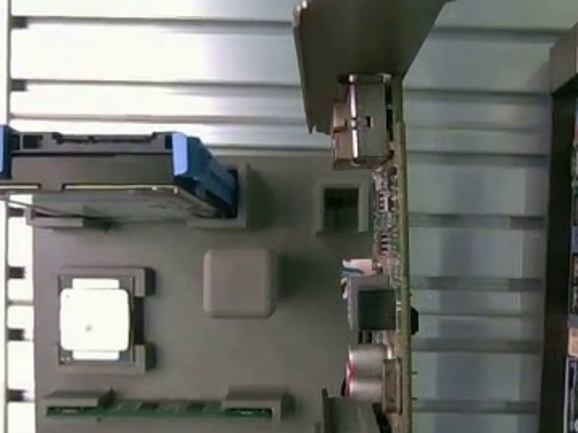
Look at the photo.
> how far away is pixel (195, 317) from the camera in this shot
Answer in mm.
400
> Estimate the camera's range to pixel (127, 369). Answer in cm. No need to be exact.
39
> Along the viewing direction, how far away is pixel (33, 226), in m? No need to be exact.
0.38
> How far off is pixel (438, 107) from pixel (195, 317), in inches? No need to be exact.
8
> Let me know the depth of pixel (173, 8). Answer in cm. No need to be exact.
42
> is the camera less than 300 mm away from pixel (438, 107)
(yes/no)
No
